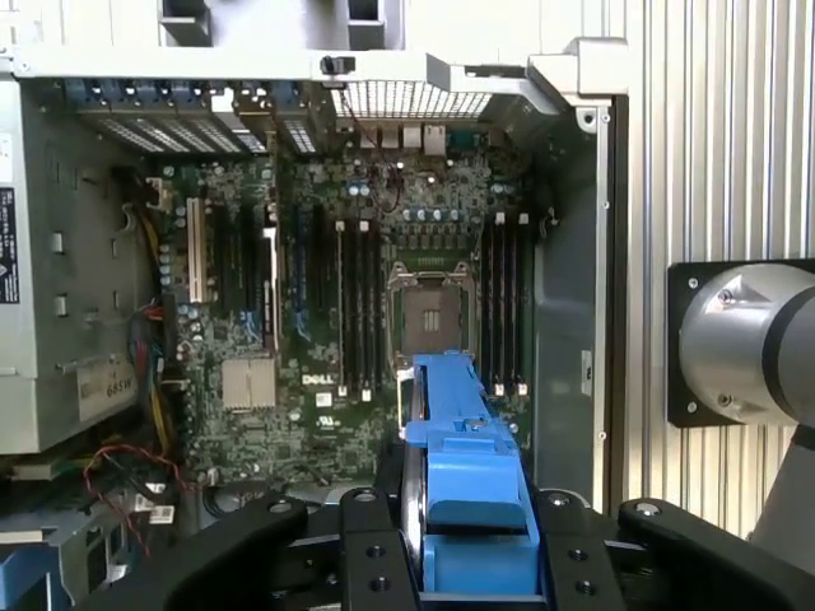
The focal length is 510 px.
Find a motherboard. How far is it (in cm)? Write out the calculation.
Location: (315, 273)
Edges: (165, 325), (531, 301)
Size in pixels = √((531 − 165)² + (325 − 301)²) = 367 px
Physical size ≈ 31.7 cm
Depth = focal length × physical size / size in pixels = 510 × 31.7 / 367 = 44.1 cm
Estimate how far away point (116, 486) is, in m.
0.374
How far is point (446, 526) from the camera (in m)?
0.102
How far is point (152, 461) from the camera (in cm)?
38.8
